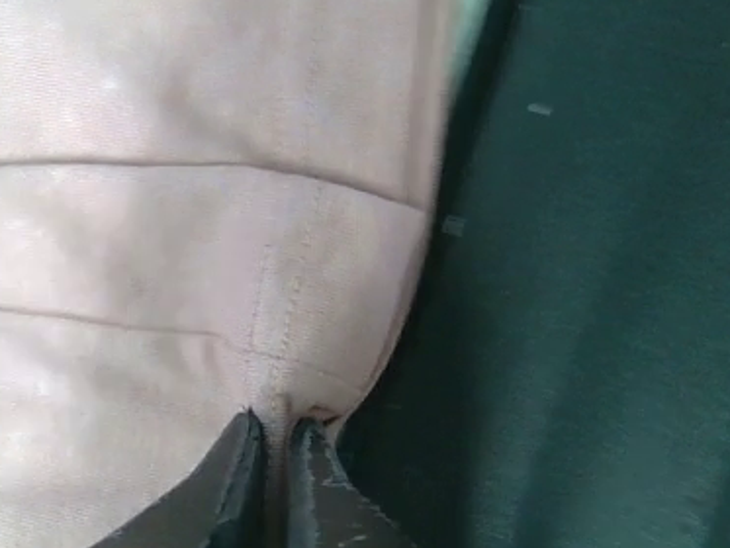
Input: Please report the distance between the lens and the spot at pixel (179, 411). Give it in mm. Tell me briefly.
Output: 150 millimeters from the camera.
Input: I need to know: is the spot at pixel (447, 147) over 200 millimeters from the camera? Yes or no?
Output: No.
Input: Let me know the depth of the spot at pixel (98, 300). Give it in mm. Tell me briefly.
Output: About 151 millimeters.
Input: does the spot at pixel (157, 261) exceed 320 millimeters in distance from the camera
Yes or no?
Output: No.
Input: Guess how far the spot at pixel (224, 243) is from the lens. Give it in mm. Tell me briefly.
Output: Depth: 151 millimeters.
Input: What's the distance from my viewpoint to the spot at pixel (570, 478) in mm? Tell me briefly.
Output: About 147 millimeters.
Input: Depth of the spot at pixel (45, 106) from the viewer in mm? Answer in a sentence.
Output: The depth is 154 millimeters.
